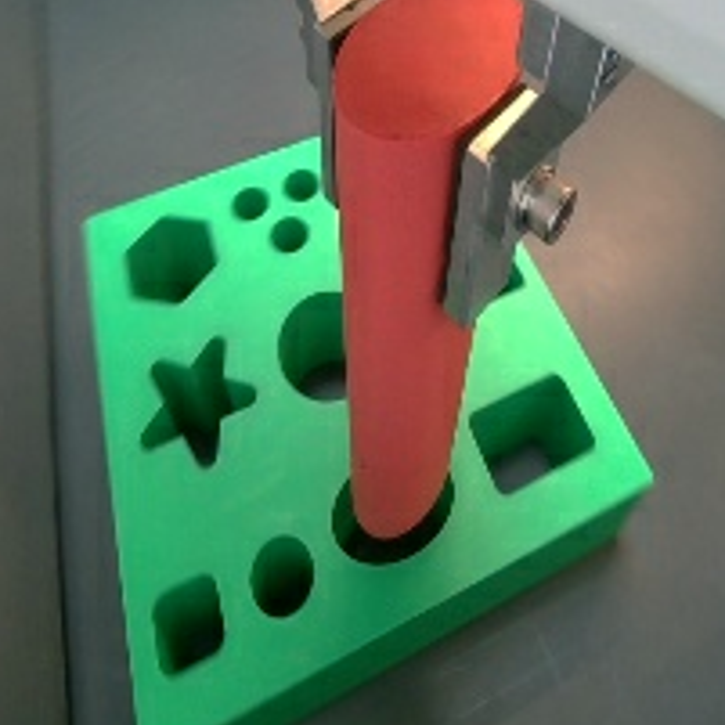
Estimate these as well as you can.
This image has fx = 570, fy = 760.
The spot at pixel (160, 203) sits 33.6 centimetres from the camera.
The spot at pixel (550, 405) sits 29.5 centimetres from the camera.
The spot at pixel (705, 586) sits 28.3 centimetres from the camera.
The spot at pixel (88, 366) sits 34.9 centimetres from the camera.
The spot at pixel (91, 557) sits 29.8 centimetres from the camera.
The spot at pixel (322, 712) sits 26.3 centimetres from the camera.
